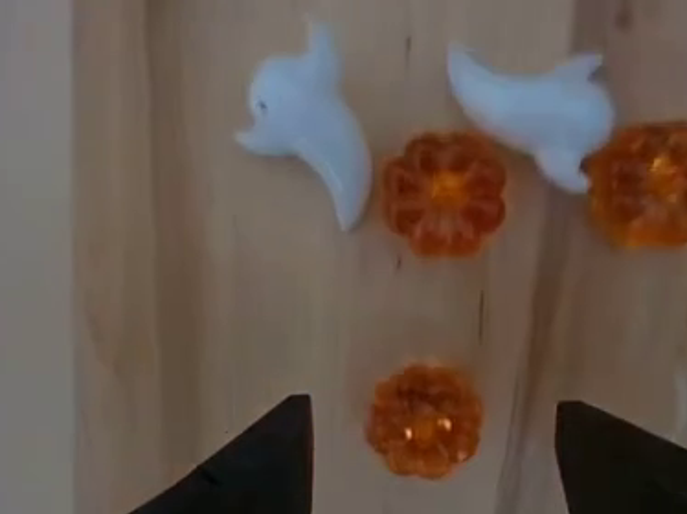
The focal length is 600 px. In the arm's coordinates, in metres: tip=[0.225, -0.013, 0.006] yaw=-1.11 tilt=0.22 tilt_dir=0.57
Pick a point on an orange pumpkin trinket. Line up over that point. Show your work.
Orange pumpkin trinket: at (427, 404)
Spot straight below the gripper: (460, 416)
Gap right in the image ≈ -0.007 m
Gap up in the image ≈ 0.002 m
Image right, in the arm's axes = (cos(yaw), sin(yaw)) = (cos(-1.11), sin(-1.11)) = (0.445, -0.896)
Image up, in the arm's axes = (-sin(yaw), cos(yaw)) = (0.896, 0.445)
Move = gap right × image right + gap up × image up = -0.007 × (0.445, -0.896) + 0.002 × (0.896, 0.445) = (-0.001, 0.007) m
Target = tip + move = (0.225, -0.013) + (-0.001, 0.007) = (0.224, -0.006) m
Length of the move = √((-0.001)² + 0.007²) = 0.007 m
Lined up before the move (within 0.02 m)? 0.007 < 0.02, so yes
